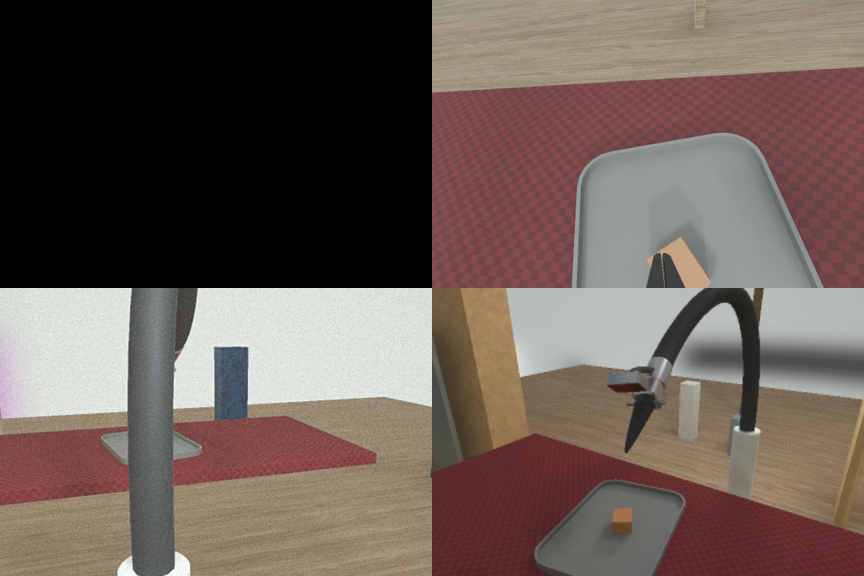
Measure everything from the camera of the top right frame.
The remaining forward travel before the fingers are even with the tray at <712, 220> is 14 centimeters.
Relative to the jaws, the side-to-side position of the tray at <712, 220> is 7 centimeters right.
